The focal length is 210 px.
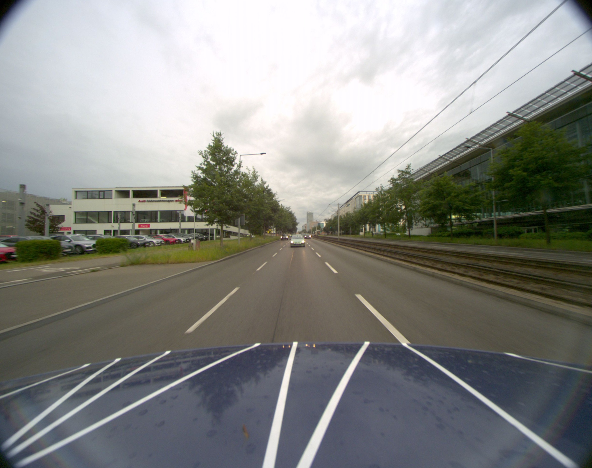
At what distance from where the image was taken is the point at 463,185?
30245 mm

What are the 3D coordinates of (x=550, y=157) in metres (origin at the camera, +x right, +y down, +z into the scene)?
(20.86, -6.24, 17.44)

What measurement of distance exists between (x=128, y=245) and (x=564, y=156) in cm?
3710

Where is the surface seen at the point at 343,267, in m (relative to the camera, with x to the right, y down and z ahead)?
(2.30, 1.62, 10.28)

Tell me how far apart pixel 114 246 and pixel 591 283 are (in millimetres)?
23857

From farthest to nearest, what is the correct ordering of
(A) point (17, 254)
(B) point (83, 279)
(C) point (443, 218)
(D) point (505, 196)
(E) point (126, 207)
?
(E) point (126, 207)
(C) point (443, 218)
(D) point (505, 196)
(A) point (17, 254)
(B) point (83, 279)

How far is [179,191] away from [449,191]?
52.1 m

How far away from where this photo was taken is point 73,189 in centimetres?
4558

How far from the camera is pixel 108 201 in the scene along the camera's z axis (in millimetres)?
45479

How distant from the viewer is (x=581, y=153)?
17420mm

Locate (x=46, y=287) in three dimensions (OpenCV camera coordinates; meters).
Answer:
(-8.00, 1.72, 6.78)

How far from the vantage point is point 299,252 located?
60.7 ft

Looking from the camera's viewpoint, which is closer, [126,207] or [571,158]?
[571,158]

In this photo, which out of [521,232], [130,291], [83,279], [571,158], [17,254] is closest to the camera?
[130,291]

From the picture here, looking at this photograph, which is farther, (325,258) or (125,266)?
(325,258)

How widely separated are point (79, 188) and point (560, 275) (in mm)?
68372

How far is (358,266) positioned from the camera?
10280 millimetres

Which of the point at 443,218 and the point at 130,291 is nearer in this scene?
the point at 130,291

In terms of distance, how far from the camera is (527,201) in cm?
2203

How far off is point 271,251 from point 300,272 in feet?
37.4

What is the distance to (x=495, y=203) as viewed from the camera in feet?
72.8

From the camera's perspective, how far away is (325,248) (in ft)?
72.2

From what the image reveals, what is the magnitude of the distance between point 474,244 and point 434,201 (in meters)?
7.46
